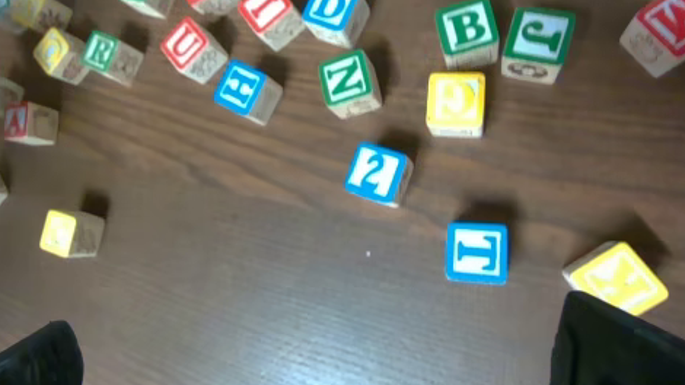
Looking at the picture, what's the actual width of the blue-faced cube at (477, 241)? In cm, please. Answer in a sentence.
The physical width of the blue-faced cube at (477, 241) comes out to 3.0 cm.

Looking at the picture, what's the actual width of the blue-edged cube at (247, 94)? In cm, please. Answer in a sentence.
The physical width of the blue-edged cube at (247, 94) comes out to 4.0 cm.

